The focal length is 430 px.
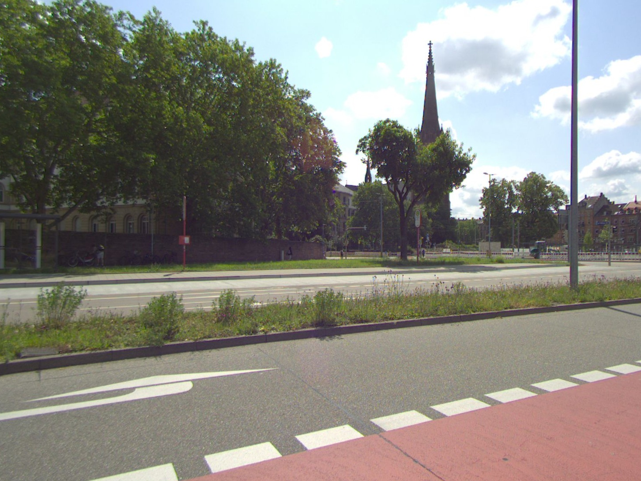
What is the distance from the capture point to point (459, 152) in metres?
33.0

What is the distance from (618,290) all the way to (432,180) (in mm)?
22865

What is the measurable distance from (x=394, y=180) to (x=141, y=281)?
23.3 metres

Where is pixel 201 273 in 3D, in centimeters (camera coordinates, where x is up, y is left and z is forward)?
(-138, 526, 1938)

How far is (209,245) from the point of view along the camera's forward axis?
3918 centimetres

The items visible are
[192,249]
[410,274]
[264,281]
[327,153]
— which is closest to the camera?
[264,281]

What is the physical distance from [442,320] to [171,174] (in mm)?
24061

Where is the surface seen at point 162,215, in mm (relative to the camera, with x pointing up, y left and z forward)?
(2424, 15670, 43698)

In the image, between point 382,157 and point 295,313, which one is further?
point 382,157

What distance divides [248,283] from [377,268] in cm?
905

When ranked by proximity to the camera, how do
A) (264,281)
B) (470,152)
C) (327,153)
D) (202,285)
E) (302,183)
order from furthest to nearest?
1. (327,153)
2. (302,183)
3. (470,152)
4. (264,281)
5. (202,285)

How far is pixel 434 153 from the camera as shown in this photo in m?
32.4

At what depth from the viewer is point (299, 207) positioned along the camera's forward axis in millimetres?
43874

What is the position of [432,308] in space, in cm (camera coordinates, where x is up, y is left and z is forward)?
(-127, -219, 840)

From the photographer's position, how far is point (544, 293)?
35.1 feet

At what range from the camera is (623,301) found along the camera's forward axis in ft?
35.2

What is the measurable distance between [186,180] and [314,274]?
20009 mm

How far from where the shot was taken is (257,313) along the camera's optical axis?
7.59 metres

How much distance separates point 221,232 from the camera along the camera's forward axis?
3994 centimetres

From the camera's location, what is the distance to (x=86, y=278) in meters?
17.2

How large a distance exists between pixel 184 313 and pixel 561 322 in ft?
22.4

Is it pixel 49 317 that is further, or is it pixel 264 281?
pixel 264 281
